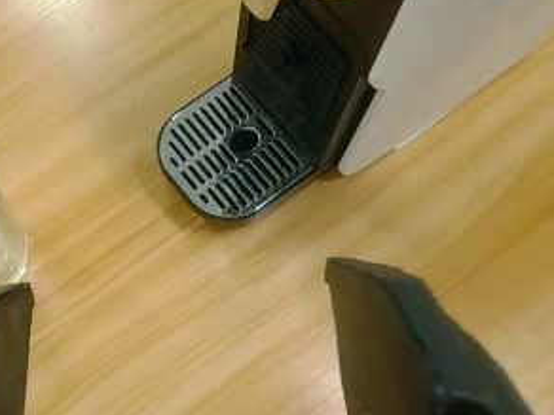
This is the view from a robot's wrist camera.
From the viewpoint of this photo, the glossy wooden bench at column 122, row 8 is 0.429 meters away.
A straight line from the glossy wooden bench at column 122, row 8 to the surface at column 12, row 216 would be 0.186 meters long.
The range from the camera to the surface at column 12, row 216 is 0.318 meters.
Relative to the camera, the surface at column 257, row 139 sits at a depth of 0.373 meters.
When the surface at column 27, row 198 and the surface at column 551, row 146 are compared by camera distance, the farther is the surface at column 551, row 146.
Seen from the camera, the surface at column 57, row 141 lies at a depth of 0.378 meters.
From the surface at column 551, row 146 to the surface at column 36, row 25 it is 0.362 meters.
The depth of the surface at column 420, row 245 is 0.387 meters.
